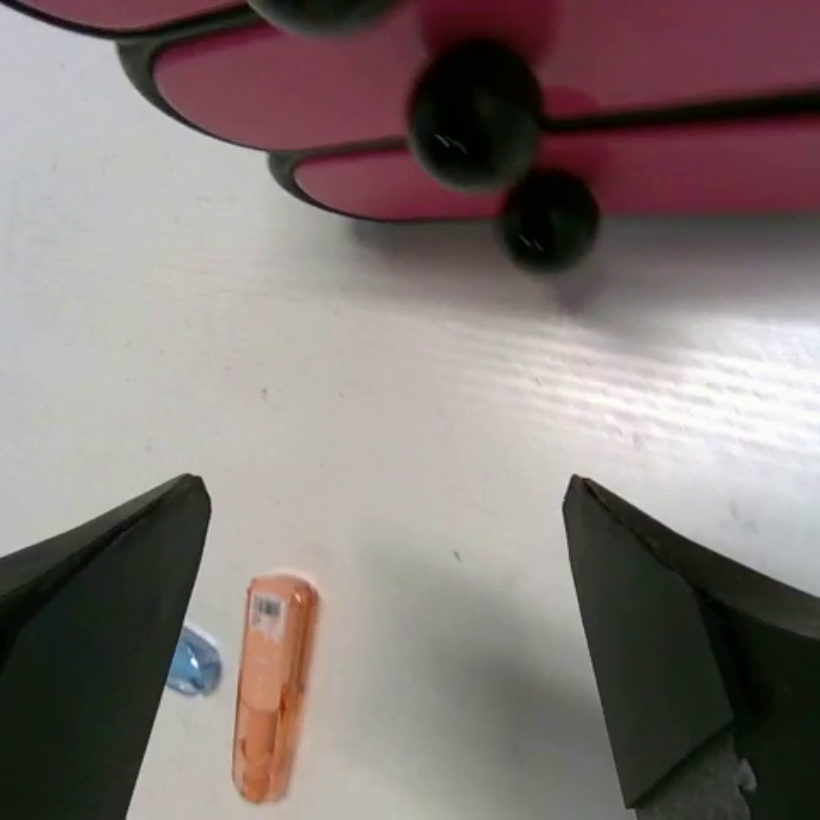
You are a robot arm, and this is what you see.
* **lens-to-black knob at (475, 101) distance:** 5.5 in.
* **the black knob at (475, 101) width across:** 1.1 in.
